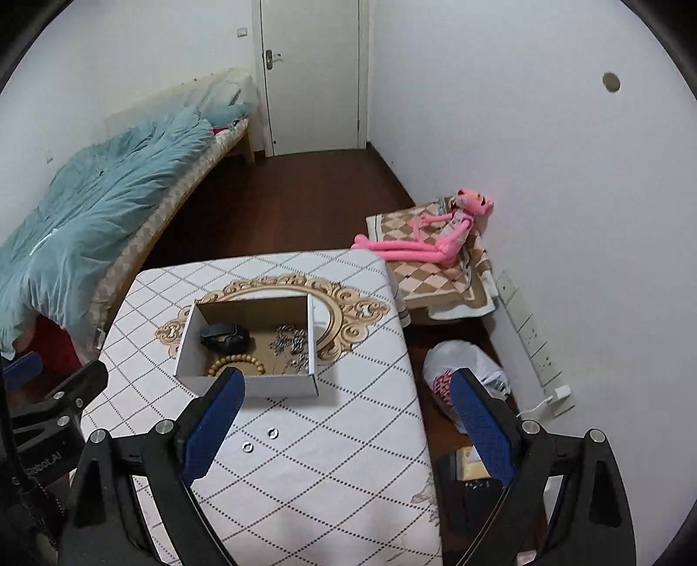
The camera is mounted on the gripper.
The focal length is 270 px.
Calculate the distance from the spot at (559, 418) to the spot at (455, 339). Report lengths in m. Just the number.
0.455

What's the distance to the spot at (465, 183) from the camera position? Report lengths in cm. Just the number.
83.3

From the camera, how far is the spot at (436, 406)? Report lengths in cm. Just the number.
73.5

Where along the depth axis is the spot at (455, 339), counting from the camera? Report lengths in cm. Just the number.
85.6

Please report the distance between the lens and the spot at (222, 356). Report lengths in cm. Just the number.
37.2

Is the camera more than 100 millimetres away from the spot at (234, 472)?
Yes.

